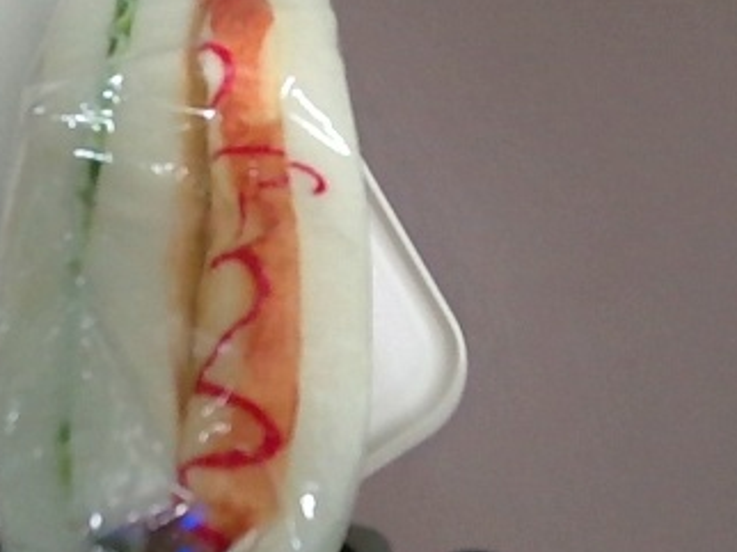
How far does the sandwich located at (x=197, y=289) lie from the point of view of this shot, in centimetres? Its depth is about 11.6 centimetres.
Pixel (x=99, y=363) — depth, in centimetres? It's about 10.9 centimetres away.
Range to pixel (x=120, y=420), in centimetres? About 10.6 centimetres.
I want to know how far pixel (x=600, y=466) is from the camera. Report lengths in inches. The depth is 16.4 inches.
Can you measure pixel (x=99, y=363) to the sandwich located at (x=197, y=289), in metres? Roughly 0.016 metres in a straight line.
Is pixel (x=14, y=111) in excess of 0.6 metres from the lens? Nope.
